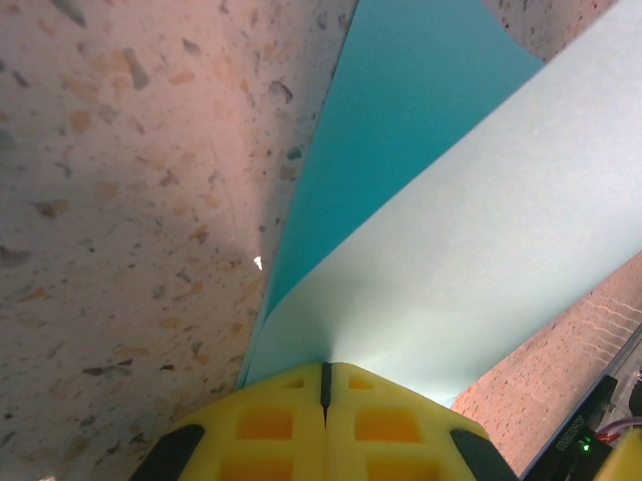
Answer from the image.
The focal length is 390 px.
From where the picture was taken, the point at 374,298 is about 9.1 cm away.
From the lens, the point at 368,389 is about 7.6 cm away.
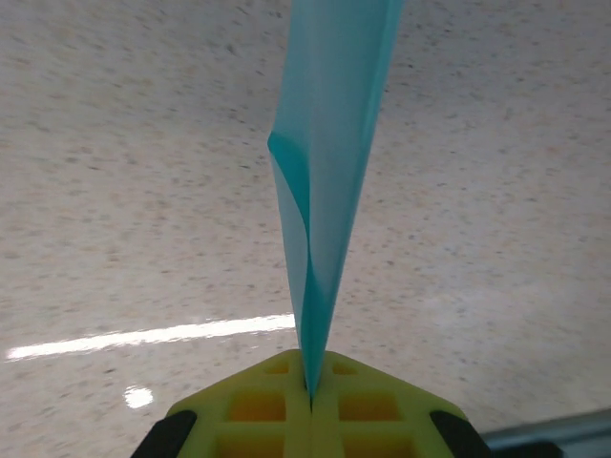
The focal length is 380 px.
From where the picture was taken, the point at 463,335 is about 28.4 cm away.
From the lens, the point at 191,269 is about 23.4 cm away.
